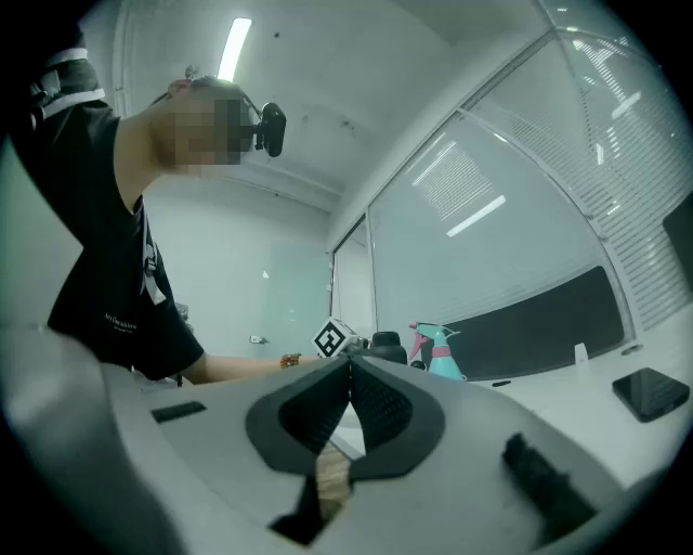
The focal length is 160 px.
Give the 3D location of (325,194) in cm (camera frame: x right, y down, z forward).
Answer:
(-44.6, -149.8, 276.5)

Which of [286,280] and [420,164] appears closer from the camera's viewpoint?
[420,164]

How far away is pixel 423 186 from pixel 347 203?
1487 millimetres

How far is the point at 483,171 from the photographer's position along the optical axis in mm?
647

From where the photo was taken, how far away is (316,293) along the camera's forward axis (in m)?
2.14

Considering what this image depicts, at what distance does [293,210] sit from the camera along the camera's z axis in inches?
99.63

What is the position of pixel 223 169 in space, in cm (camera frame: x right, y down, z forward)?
(-206.7, -175.8, 198.8)

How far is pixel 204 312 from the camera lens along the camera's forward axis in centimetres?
141.0

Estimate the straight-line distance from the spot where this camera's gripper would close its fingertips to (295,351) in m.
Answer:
1.92

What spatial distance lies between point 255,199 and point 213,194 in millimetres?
660

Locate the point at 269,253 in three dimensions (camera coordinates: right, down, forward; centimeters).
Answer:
(-108.2, -32.0, 204.4)

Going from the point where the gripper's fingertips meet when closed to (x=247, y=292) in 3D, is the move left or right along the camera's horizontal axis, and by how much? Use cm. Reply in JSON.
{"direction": "left", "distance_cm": 119.9}

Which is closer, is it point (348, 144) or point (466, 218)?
point (466, 218)

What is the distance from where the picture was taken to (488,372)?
1.468 feet

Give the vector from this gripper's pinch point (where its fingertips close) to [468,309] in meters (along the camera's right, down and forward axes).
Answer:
(0.539, 0.093, 0.529)

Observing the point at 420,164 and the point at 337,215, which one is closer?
the point at 420,164

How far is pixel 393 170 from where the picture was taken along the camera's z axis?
4.625 ft

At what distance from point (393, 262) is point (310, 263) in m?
1.41

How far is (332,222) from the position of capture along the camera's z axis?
266.9cm

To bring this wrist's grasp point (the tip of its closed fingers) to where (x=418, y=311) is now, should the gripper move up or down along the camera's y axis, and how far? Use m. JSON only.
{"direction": "down", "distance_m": 0.143}

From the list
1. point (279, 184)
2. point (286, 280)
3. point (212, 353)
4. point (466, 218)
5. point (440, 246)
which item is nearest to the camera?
point (466, 218)

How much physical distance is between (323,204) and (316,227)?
565mm

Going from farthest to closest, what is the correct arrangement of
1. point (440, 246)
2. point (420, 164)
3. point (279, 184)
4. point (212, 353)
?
point (279, 184) > point (212, 353) > point (420, 164) > point (440, 246)

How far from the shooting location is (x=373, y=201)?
1.68m

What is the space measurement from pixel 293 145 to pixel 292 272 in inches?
77.46

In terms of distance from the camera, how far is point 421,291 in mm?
894

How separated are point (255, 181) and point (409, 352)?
3.19m
